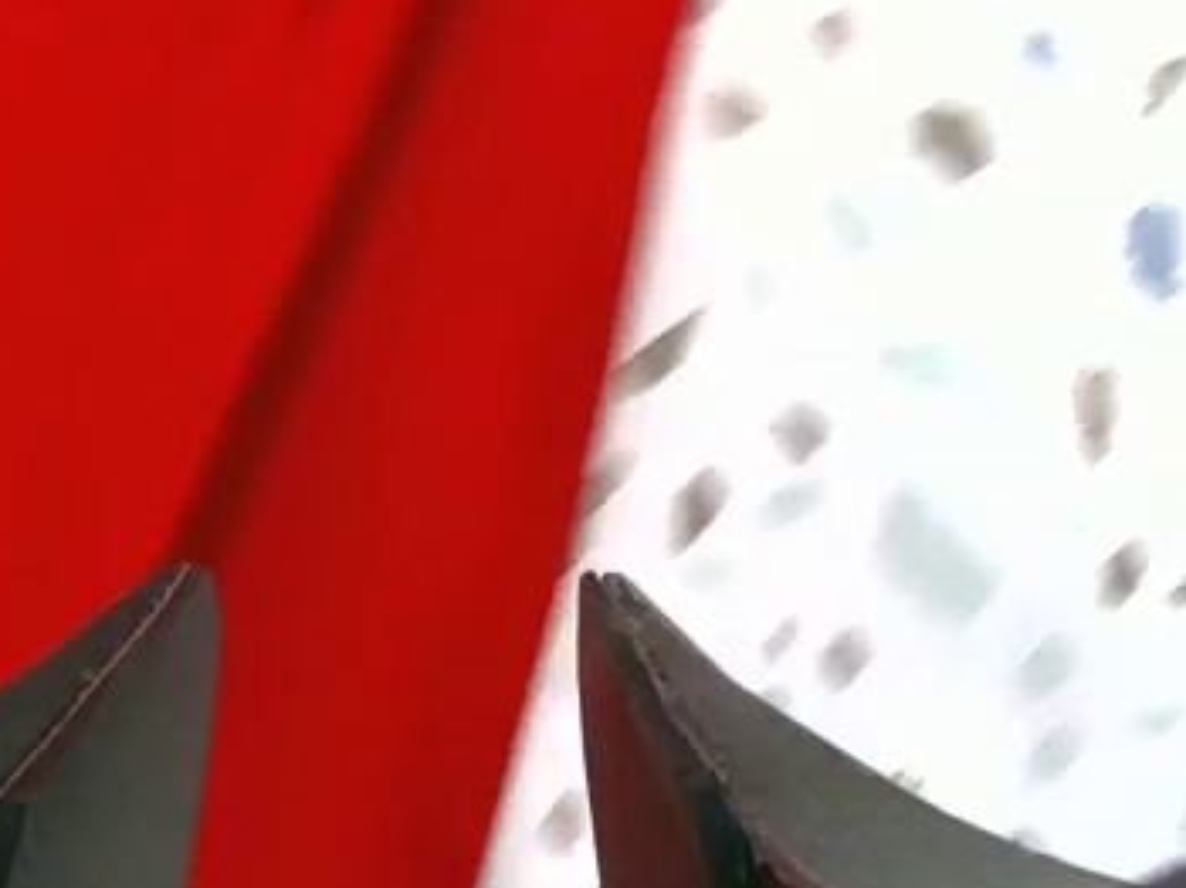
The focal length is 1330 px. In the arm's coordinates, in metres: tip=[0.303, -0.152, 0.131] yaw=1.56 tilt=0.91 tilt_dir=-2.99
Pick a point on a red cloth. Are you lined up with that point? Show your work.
Red cloth: pixel (177, 174)
Going straight down, the gripper lands at: (534, 533)
Error right in the image ≈ -0.074 m
Error up in the image ≈ 0.073 m
Image right, in the arm's axes = (cos(yaw), sin(yaw)) = (cos(1.56), sin(1.56)) = (0.011, 1.000)
Image up, in the arm's axes = (-sin(yaw), cos(yaw)) = (-1.000, 0.011)
Move = error right × image right + error up × image up = -0.074 × (0.011, 1.000) + 0.073 × (-1.000, 0.011) = (-0.074, -0.073) m
Goal = tip + move = (0.303, -0.152) + (-0.074, -0.073) = (0.229, -0.225) m
Distance to move = √((-0.074)² + (-0.073)²) = 0.104 m
Lined up (within 0.02 m)? 0.104 ≥ 0.02, so no
